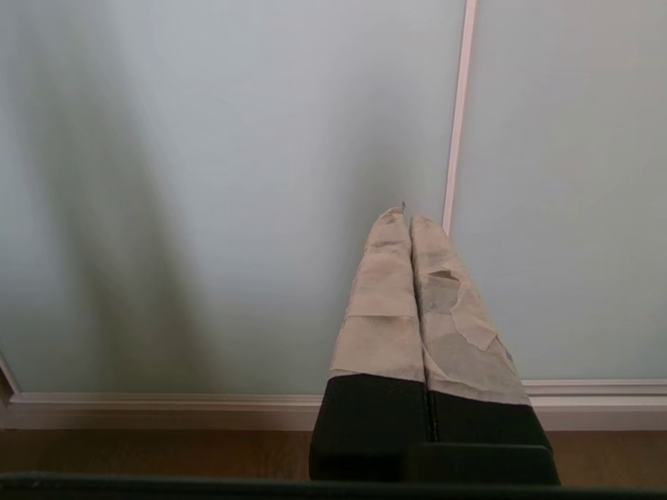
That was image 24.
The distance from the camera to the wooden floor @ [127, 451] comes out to 90.1 cm.
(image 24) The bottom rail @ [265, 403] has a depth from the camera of 89.2 cm.
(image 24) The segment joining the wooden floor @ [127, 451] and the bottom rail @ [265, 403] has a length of 28.4 cm.
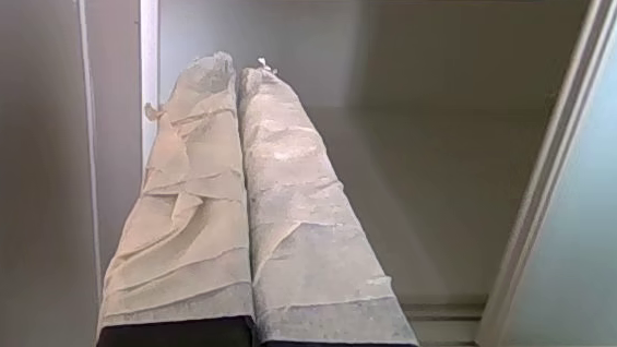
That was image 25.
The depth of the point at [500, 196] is 120.5 cm.
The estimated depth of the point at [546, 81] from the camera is 136.8 cm.
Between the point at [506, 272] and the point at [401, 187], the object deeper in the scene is the point at [401, 187].
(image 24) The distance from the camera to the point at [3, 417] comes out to 94.1 cm.
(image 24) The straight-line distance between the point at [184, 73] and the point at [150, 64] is 4.2 cm.
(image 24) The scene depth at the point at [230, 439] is 90.4 cm.
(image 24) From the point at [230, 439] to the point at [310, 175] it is 57.3 cm.
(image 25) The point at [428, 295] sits 102.7 cm from the camera.
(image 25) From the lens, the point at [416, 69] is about 132.1 cm away.
